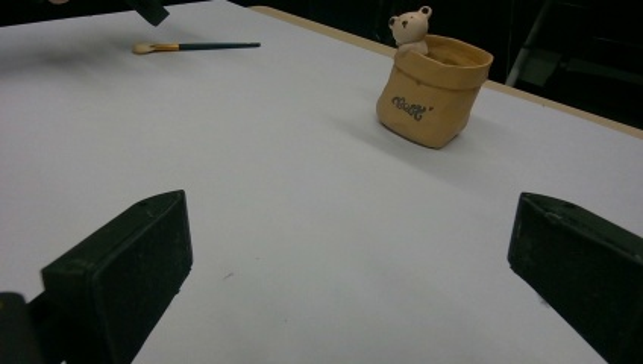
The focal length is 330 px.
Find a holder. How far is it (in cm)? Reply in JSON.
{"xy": [431, 90], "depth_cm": 26.5}
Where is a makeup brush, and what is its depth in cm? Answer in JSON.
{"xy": [196, 46], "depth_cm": 44.1}
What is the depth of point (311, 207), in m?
0.232
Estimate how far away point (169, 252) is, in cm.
7.6
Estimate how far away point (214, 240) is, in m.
0.204
